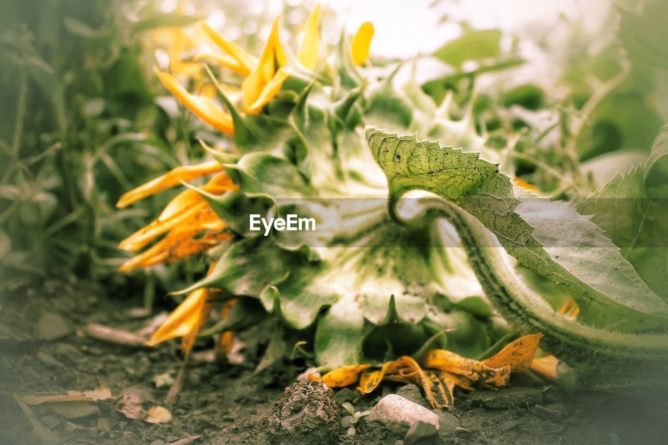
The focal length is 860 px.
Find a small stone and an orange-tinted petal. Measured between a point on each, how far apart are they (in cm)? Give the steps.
Small stone: at (401, 414), depth ≈ 40.9 cm
Orange-tinted petal: at (179, 245), depth ≈ 50.2 cm
Gap in the image plane ≈ 14.4 cm
Depth gap = 50.2 - 40.9 = 9.3 cm
Distance = √(gap in the image plane² + depth gap²) = √(14.4² + 9.3²) = 17.1 cm
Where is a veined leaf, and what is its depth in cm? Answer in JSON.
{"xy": [470, 47], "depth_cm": 68.9}
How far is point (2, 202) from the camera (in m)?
0.556
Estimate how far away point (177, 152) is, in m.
0.633
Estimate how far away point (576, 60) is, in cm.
81.5
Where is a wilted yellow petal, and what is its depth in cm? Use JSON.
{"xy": [179, 213], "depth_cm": 49.6}
